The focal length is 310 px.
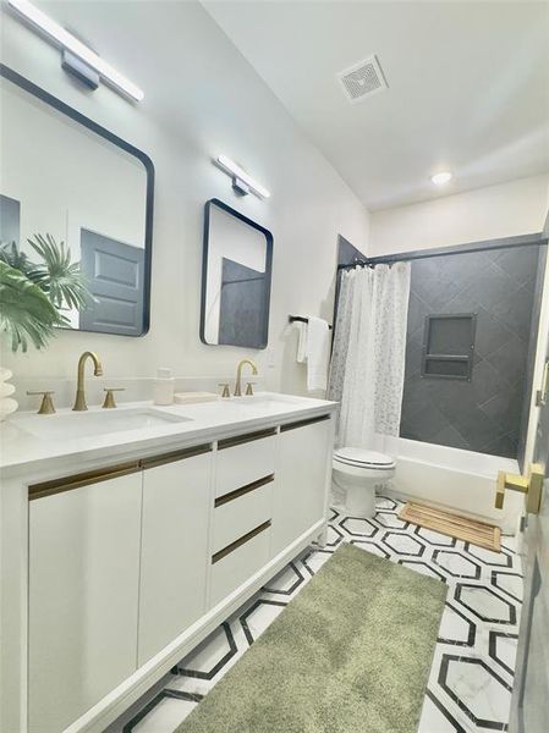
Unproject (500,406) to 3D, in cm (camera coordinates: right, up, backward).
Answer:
(188, -33, -261)

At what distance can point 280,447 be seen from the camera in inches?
54.5

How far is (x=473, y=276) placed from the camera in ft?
9.06

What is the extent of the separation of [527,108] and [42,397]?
2914 mm

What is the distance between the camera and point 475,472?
2.45 m

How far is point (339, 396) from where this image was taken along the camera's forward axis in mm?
2627

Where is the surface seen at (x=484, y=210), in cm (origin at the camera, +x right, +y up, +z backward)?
(178, 132, -264)

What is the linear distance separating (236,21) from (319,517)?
8.36 feet

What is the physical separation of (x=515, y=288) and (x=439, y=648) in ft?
8.51

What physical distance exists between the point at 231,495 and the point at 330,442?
78 centimetres

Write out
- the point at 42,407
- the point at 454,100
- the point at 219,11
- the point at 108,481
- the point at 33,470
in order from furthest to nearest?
the point at 454,100, the point at 219,11, the point at 42,407, the point at 108,481, the point at 33,470

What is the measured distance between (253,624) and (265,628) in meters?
0.05

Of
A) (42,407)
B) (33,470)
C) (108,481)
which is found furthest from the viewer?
(42,407)

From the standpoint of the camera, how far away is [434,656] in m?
1.18

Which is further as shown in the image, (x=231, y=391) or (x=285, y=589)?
(x=231, y=391)

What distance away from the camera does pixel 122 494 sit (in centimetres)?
80

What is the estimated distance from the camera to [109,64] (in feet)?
3.72

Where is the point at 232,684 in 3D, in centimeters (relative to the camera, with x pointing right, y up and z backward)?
(-14, -104, -102)

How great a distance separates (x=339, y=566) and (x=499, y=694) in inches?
29.2

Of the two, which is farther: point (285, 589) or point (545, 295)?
point (545, 295)

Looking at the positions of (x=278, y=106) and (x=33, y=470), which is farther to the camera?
(x=278, y=106)

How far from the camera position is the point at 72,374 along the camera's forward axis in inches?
44.5

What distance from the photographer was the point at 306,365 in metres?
2.44
